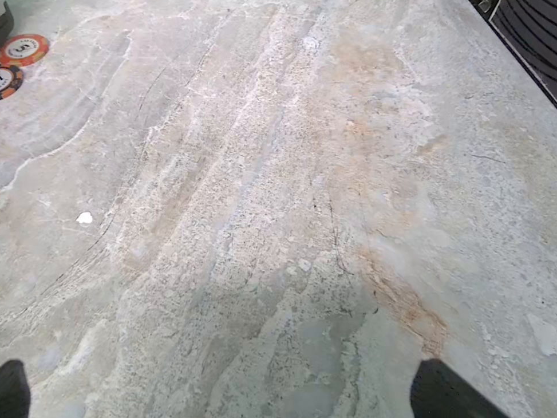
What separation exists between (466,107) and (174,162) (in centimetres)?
22.3

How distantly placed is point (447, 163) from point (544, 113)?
0.108m

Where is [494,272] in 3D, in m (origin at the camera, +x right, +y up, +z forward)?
(0.113, -0.030, 0.236)

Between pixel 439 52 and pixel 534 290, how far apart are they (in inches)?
7.98

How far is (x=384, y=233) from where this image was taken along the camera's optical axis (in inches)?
9.33

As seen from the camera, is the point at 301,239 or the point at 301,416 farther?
the point at 301,239

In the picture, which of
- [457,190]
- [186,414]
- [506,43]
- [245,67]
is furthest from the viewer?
[506,43]

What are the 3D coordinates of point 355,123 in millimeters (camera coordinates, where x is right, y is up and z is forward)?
(53, 58, 284)

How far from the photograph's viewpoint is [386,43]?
1.146 feet

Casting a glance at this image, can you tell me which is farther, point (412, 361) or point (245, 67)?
point (245, 67)

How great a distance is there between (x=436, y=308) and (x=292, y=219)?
8.2 centimetres

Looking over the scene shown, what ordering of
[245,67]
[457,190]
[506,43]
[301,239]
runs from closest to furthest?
[301,239] → [457,190] → [245,67] → [506,43]

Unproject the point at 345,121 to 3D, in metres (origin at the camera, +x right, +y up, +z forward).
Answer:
(0.046, 0.060, 0.285)

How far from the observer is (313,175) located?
0.252 metres

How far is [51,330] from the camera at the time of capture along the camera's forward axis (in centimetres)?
17.3

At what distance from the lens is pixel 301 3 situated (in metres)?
0.366

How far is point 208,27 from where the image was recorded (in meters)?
0.326

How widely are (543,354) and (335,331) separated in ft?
0.321

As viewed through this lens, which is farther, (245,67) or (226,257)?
(245,67)

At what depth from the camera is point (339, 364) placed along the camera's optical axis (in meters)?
0.193

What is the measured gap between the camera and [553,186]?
281 millimetres

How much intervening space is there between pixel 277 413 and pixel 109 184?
0.475 ft

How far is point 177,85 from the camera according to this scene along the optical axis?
0.917 ft
